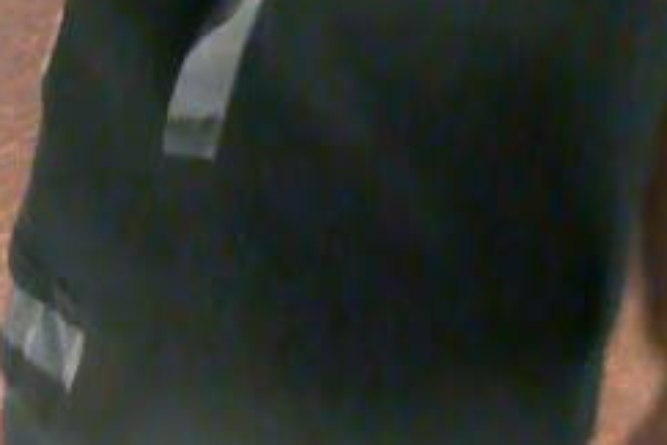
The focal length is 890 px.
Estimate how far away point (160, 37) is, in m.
0.178
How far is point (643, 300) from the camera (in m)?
0.189
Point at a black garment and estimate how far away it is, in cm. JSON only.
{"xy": [338, 289], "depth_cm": 16.1}
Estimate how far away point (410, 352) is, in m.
0.159
